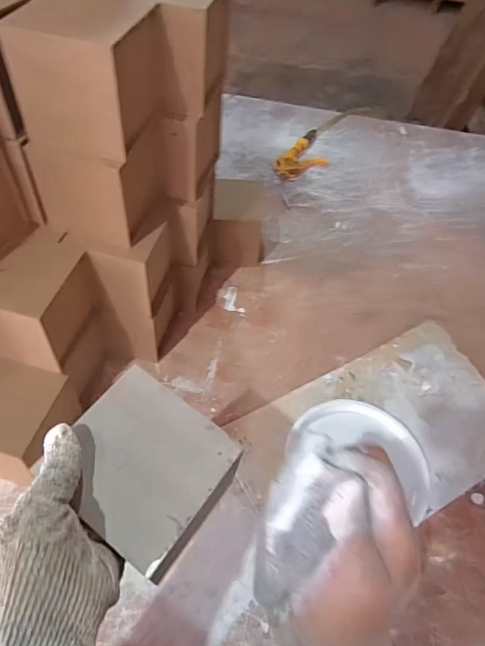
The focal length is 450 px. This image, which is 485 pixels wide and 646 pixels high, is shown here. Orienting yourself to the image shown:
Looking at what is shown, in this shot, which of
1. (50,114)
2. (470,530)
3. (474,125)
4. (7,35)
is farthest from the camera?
(474,125)

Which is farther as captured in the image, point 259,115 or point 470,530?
point 259,115

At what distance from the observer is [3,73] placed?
409mm

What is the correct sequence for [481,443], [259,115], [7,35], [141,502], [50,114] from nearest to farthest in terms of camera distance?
[141,502] → [7,35] → [50,114] → [481,443] → [259,115]

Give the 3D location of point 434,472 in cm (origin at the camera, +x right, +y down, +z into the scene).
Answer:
(25.6, 20.0, 61.7)

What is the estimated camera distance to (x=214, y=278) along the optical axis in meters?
0.815

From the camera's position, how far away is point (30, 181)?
49.6 cm

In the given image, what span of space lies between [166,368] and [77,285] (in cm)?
20.7

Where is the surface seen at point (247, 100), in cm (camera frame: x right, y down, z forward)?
(1.2, -58.7, 118.0)

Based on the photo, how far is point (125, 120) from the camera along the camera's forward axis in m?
0.446

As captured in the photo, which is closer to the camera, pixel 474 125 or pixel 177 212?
pixel 177 212

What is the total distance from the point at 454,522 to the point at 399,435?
0.123 metres

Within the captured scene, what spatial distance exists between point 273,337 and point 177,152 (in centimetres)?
32.8

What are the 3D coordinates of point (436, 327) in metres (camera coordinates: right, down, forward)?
(0.309, 0.007, 0.733)

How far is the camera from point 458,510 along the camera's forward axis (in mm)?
599

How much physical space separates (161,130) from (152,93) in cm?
4.6

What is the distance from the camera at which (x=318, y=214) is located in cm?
92.1

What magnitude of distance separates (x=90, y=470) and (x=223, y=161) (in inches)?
33.88

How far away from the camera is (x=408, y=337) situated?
74.5 cm

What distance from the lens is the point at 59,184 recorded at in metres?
0.499

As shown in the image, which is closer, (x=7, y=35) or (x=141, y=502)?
(x=141, y=502)

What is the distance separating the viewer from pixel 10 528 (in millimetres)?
255

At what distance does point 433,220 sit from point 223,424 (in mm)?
605
